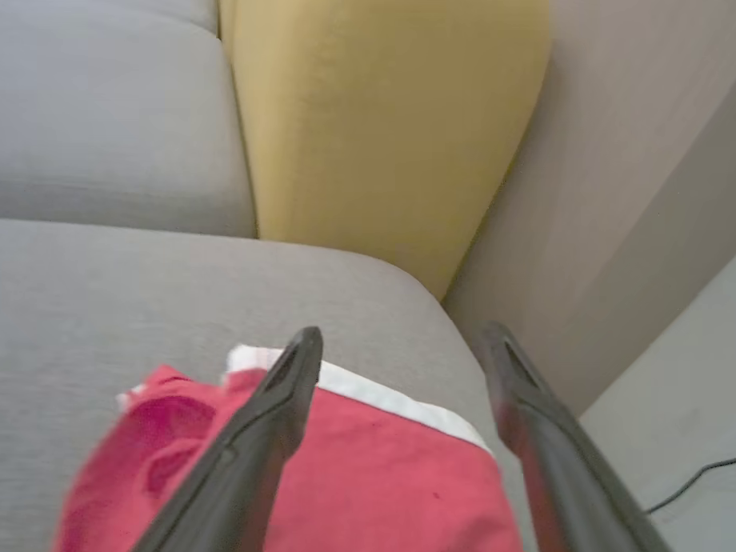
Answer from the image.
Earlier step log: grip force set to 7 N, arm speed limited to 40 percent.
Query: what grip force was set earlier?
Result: The grip force was set to 7 N.
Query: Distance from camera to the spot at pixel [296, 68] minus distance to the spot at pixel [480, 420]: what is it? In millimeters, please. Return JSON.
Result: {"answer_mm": 150}
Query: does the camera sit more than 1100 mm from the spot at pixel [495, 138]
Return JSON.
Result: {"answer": false}
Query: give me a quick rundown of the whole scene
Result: A red cloth item with a white band lies between two dark gripper fingers, on or just above a grey seat. Behind it are a grey cushion and a yellow padded piece. On the right there's a plain beige-grey surface and a dark cable over a pale area.
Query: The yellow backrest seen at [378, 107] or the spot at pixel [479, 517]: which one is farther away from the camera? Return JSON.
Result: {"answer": "yellow backrest seen at [378, 107]"}
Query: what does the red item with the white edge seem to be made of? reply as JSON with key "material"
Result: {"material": "fabric"}
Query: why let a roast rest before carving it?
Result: Resting lets the juices settle back into the meat, so less runs out when you cut it.
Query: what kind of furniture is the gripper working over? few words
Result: a grey sofa or padded seat
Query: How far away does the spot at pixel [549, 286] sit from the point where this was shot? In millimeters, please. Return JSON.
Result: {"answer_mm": 496}
